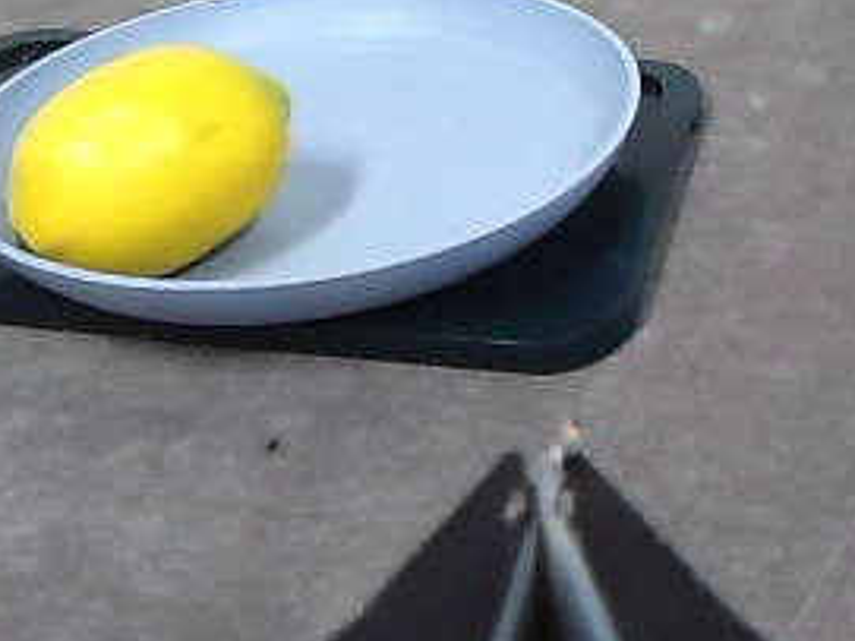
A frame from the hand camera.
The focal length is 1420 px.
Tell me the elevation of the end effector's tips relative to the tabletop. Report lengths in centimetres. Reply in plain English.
The drop is 12.8cm.

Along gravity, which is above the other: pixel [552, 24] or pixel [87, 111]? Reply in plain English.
Pixel [87, 111] is higher.

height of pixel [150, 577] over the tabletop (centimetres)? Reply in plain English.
It's 0.0cm up.

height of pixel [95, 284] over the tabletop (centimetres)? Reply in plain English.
Its height is 3.0cm.

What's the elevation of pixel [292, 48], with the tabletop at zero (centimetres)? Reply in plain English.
Its height is 1.6cm.

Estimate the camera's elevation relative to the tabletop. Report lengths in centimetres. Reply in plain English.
It's 21.8cm up.

